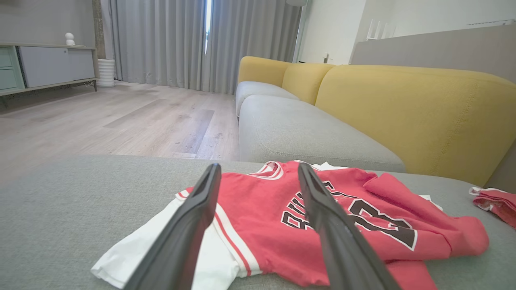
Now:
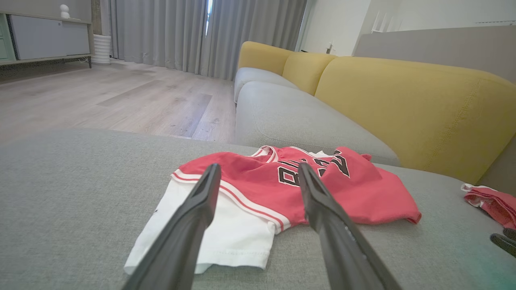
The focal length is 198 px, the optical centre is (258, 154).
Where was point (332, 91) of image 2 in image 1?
[332, 99]
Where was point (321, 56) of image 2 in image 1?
[319, 66]
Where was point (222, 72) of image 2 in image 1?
[223, 87]
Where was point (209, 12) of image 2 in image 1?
[207, 30]
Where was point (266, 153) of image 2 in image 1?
[271, 168]
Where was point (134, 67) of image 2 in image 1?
[138, 87]
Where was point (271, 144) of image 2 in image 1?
[275, 158]
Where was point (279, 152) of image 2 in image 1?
[284, 167]
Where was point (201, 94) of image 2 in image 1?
[203, 110]
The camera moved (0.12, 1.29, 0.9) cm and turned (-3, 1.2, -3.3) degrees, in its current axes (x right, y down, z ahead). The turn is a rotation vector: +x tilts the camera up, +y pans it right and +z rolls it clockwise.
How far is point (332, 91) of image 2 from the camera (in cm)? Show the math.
Same point in image 1: (332, 99)
Lens distortion: small
With the camera's turn undone = (332, 99) rotated by (3, -1.2, 3.3) degrees = (332, 92)
Disparity in y = 92 - 91 = 1 px, too small to triangulate
Estimated depth ~ 135.8 cm
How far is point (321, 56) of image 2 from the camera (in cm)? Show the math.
Same point in image 1: (319, 66)
Lens distortion: small
With the camera's turn undone = (319, 66) rotated by (3, -1.2, 3.3) degrees = (321, 58)
Disparity in y = 58 - 56 = 2 px, too small to triangulate
Estimated depth ~ 167.4 cm
